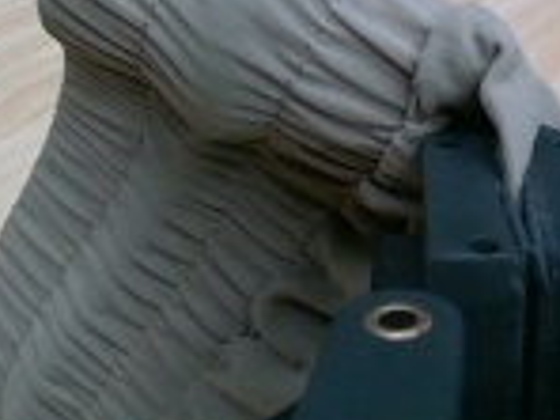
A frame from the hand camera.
### The elastic waistband near x=240, y=47 — depth (inches)?
4.3 inches or so.

### How far does the spot at x=524, y=285 lie from the point of view of this shot (inches)?
The depth is 3.2 inches.

### Estimate the camera's range to the spot at x=39, y=107. (Unit: inches)
Roughly 12.1 inches.

### quick q: the spot at x=414, y=28 farther from cam than the spot at x=501, y=346?
yes

### Which is the more distant of the spot at x=501, y=202 and the spot at x=304, y=70?
It would be the spot at x=304, y=70.

### Range to the spot at x=191, y=47 (inches)?
It's roughly 4.5 inches from the lens.

### Please give distance of the spot at x=304, y=70 from the elastic waistband near x=240, y=47. (Unit: inches)
It comes to 0.4 inches.

